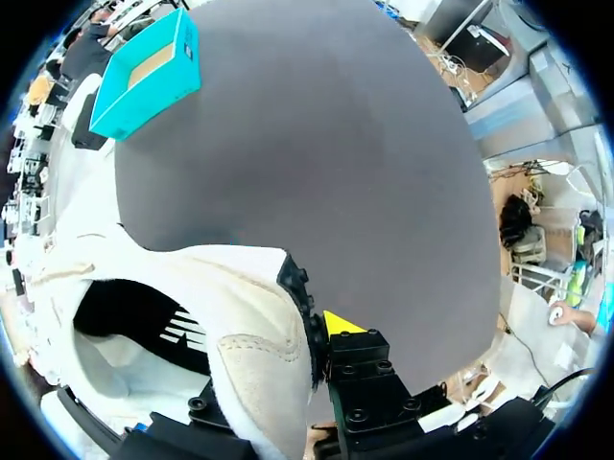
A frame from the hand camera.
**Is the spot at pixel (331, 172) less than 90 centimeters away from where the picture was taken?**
Yep

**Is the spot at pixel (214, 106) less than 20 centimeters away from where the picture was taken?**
Nope

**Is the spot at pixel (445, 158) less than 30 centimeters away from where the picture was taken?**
Nope

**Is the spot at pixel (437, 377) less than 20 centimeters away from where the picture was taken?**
Nope

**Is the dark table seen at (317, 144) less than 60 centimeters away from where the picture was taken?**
Yep

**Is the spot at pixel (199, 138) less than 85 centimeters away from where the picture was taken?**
Yep

